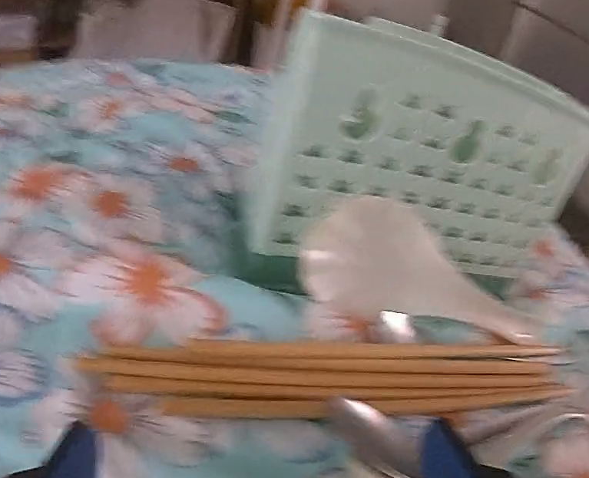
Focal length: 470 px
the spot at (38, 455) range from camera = 14 centimeters
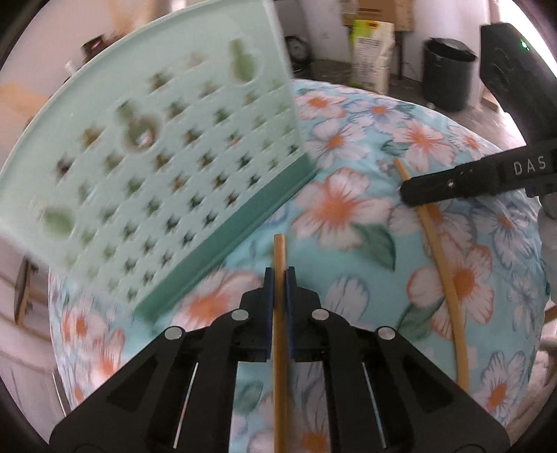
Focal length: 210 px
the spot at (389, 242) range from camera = 12 centimeters
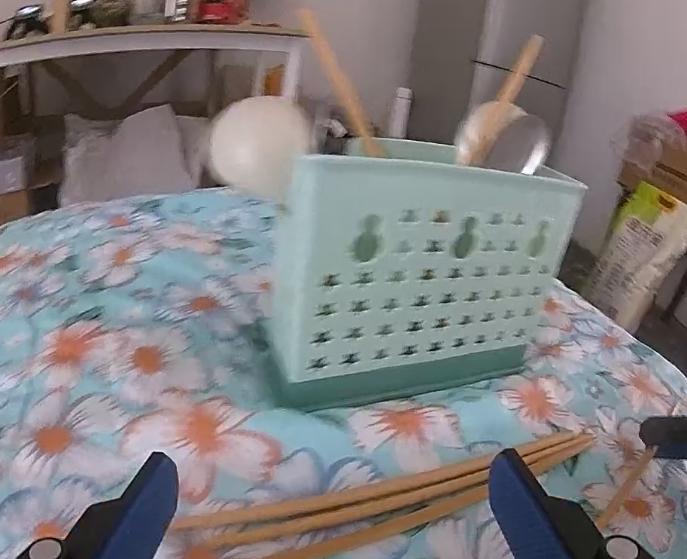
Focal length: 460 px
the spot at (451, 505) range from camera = 20 centimeters
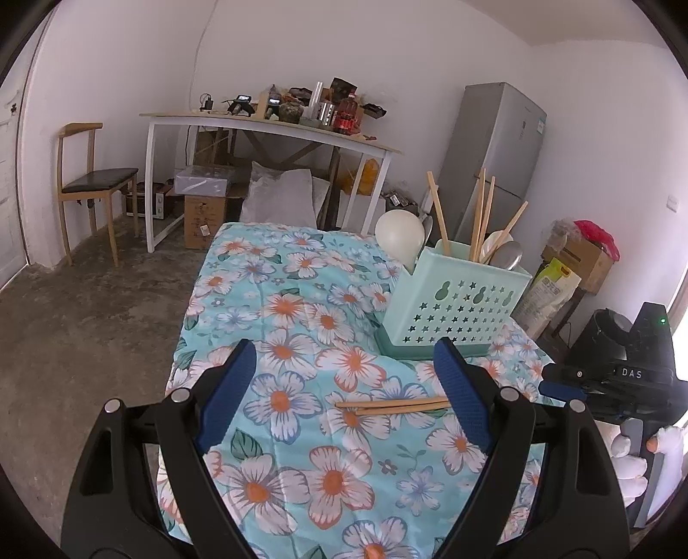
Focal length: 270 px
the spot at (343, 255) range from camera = 49 centimeters
